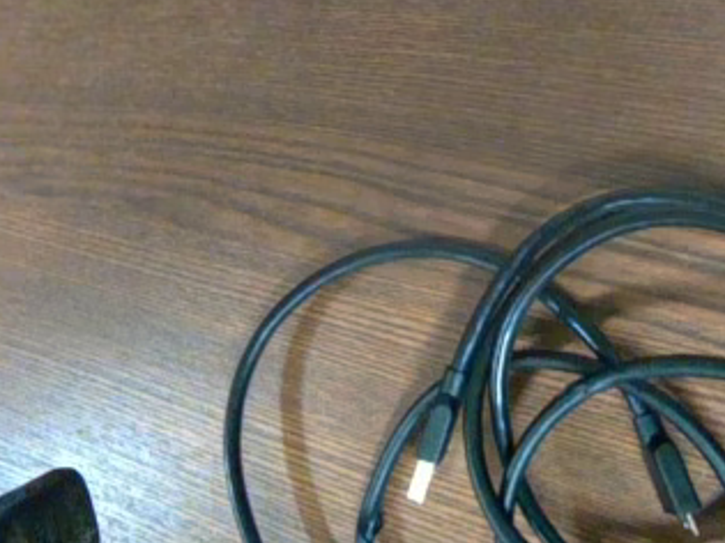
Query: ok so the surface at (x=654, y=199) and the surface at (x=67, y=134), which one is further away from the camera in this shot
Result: the surface at (x=67, y=134)
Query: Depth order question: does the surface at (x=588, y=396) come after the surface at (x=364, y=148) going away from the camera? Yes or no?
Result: no
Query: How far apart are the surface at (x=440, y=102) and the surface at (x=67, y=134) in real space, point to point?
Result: 6.6 inches
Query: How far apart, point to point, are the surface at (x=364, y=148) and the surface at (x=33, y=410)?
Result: 6.9 inches
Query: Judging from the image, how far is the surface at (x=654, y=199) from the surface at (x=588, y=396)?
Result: 2.3 inches
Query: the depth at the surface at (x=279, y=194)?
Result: 10.8 inches
